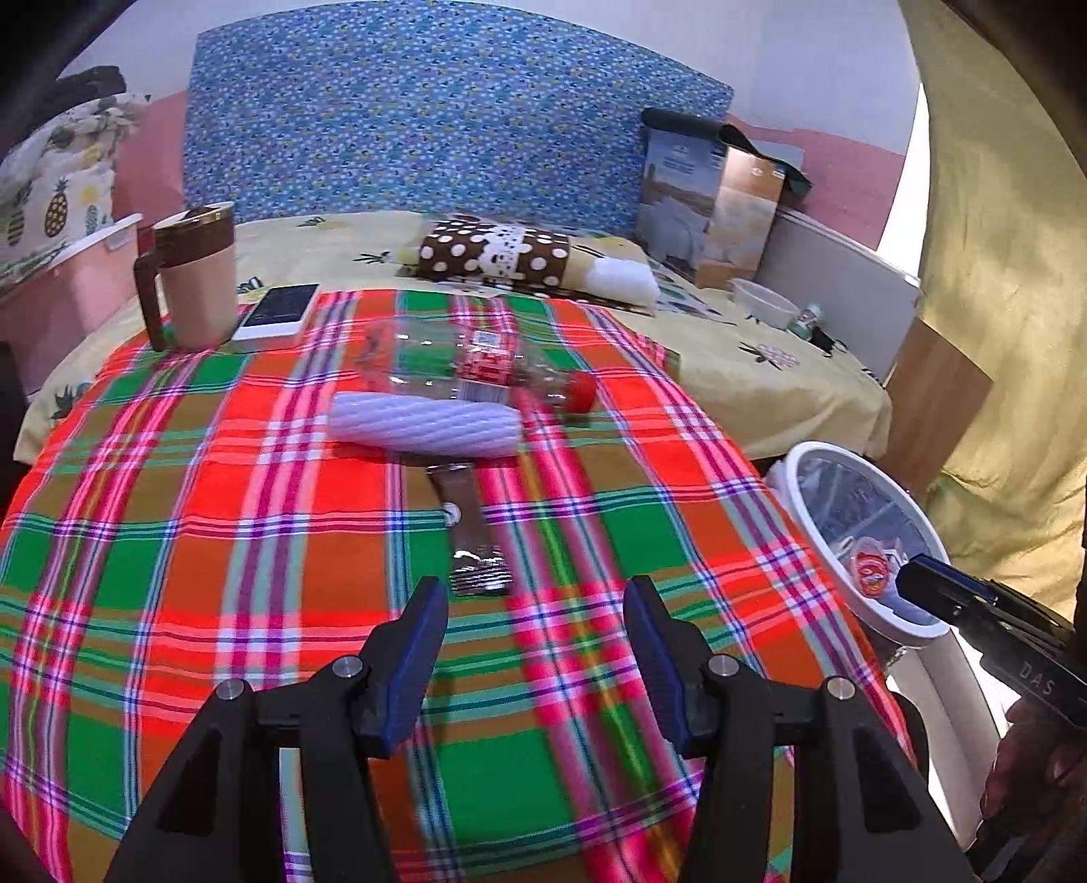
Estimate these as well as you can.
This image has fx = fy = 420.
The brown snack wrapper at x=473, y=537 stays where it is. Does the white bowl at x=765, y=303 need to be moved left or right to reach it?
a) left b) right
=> a
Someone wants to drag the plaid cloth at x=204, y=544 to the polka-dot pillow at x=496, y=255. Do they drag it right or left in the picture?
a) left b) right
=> b
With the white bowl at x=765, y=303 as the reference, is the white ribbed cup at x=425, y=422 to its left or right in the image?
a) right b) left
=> b
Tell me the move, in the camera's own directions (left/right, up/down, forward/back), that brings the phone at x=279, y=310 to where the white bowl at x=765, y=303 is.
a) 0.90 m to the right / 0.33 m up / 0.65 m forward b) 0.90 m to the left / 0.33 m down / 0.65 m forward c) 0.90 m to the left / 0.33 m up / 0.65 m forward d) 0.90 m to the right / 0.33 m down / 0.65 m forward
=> a
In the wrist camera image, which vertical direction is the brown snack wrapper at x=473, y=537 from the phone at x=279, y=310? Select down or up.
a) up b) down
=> b
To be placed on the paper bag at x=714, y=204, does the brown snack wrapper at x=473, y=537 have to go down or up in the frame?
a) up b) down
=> a
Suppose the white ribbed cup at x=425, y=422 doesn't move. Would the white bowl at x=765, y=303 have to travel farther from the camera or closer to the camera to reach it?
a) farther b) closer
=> b
